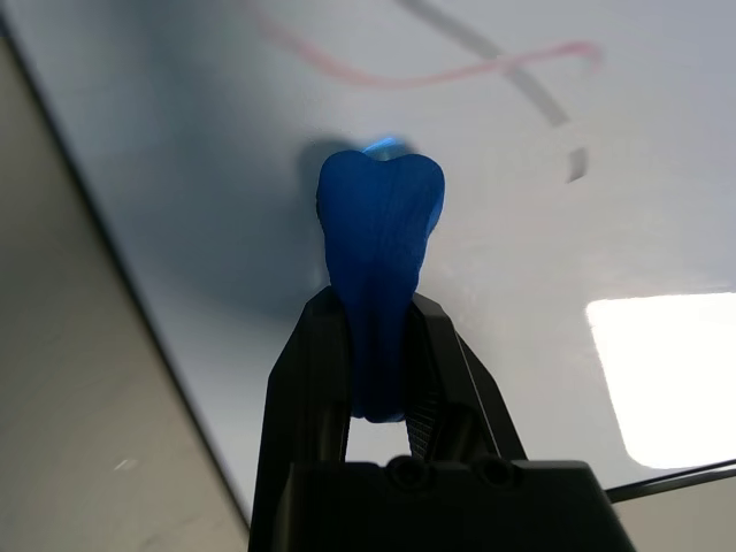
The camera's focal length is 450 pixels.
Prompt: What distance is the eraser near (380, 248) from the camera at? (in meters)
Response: 0.121 m

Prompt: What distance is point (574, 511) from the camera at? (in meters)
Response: 0.060 m

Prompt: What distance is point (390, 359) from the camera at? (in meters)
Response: 0.121 m

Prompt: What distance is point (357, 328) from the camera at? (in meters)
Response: 0.121 m

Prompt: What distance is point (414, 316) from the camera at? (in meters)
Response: 0.116 m

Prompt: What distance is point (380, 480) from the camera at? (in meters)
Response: 0.062 m

